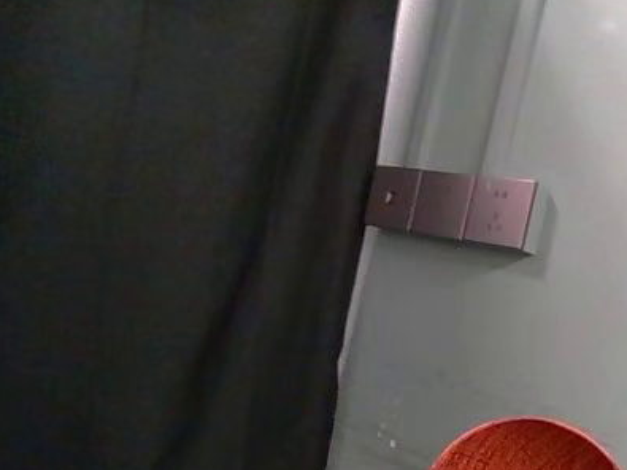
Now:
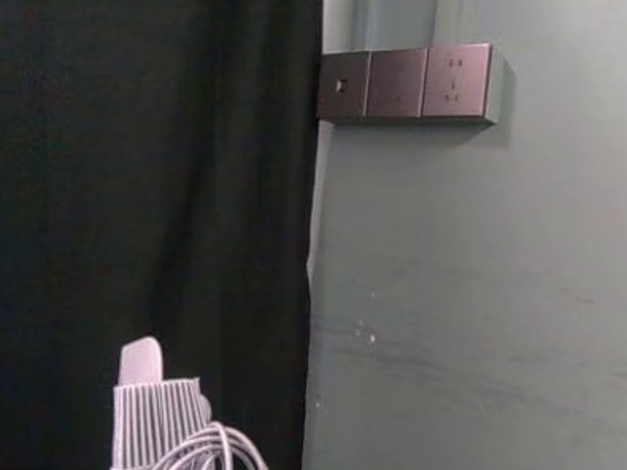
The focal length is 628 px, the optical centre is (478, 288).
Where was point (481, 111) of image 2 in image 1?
[520, 243]
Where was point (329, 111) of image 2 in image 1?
[376, 219]
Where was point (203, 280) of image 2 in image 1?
[238, 369]
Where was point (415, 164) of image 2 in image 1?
[452, 280]
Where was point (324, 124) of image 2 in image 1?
[370, 229]
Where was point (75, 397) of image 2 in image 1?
out of view
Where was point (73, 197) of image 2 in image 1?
[128, 287]
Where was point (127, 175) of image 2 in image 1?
[181, 269]
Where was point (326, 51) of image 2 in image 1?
[380, 163]
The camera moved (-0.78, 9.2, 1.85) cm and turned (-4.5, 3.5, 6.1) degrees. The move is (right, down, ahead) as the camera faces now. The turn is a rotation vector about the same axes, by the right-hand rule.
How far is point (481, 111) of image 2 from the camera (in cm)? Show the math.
Match in image 1: (520, 243)
Lens distortion: small
With the camera's turn undone = (520, 243) rotated by (4.5, -3.5, -6.1) degrees = (474, 191)
Disparity in y = 191 − 111 = 80 px
Pixels from centre = 191 − 288 = -97 px
Depth = (focal length × move down − pixels from centre × move ahead) / disparity = (628 × 9.2 − (-97) × 1.85) / 80 = (5777.6 − (-179.45)) / 80 = 5957.05 / 80 = 74.5 cm
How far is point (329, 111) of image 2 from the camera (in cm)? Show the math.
Match in image 1: (376, 219)
Lens distortion: small
With the camera's turn undone = (376, 219) rotated by (4.5, -3.5, -6.1) degrees = (325, 181)
Disparity in y = 181 − 111 = 70 px
Pixels from centre = 181 − 288 = -107 px
Depth = (focal length × move down − pixels from centre × move ahead) / disparity = (628 × 9.2 − (-107) × 1.85) / 70 = (5777.6 − (-197.95)) / 70 = 5975.55 / 70 = 85.4 cm
